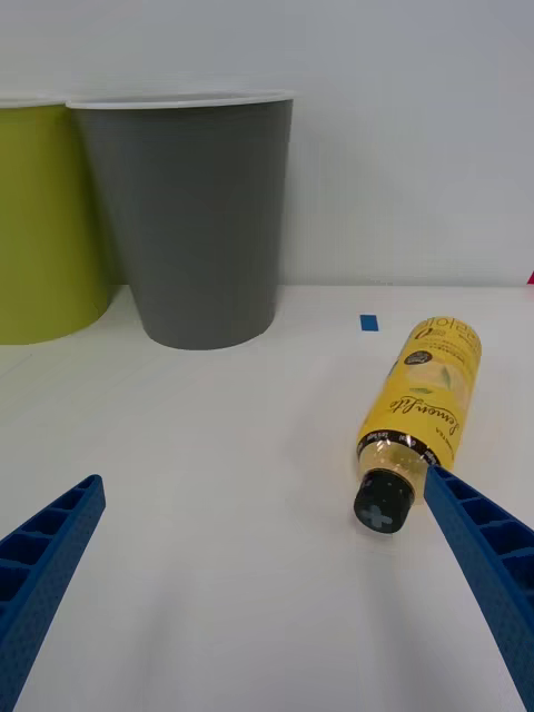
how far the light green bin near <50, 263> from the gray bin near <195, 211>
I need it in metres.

They're about 0.170 metres apart.

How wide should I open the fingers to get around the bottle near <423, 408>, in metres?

Looks like 0.059 metres.

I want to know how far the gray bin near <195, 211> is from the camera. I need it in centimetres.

That's 37.0 centimetres.

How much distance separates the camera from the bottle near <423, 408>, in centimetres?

It's roughly 28.0 centimetres from the lens.

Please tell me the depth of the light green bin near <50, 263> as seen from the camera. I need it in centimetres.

Approximately 43.4 centimetres.

